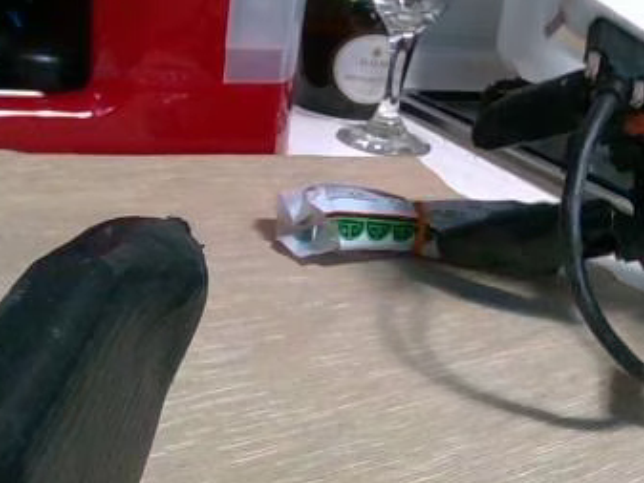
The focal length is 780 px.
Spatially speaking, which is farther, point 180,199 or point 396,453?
point 180,199

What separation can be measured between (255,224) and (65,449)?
0.294 metres

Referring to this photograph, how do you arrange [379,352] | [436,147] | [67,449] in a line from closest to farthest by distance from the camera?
[67,449], [379,352], [436,147]

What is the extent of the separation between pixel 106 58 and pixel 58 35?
3.6 centimetres

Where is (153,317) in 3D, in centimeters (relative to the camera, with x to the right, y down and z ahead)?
(-1.8, 0.8, 8.5)

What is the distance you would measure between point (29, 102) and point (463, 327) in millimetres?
229

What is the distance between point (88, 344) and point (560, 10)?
0.736 ft

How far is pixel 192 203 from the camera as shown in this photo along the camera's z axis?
14.67 inches

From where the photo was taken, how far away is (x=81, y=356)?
6.9 cm

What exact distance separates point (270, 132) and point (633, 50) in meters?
0.234

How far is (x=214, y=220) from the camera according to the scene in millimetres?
358

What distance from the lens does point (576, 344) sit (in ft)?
0.960

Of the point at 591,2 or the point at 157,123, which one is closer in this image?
the point at 591,2

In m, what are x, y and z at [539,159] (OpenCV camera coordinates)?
(0.149, -0.055, 0.513)

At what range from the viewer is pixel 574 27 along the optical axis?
24.7 cm

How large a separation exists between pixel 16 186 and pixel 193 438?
192 mm

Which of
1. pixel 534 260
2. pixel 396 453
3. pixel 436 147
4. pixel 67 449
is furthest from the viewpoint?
pixel 436 147

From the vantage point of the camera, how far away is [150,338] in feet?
0.276

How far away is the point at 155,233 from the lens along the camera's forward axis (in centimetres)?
9.1

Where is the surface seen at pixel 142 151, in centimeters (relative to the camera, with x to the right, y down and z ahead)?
(-9.1, -4.6, 40.1)

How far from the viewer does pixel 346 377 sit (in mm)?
255

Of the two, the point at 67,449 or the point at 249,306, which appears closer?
the point at 67,449

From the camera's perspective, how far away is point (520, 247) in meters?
0.328
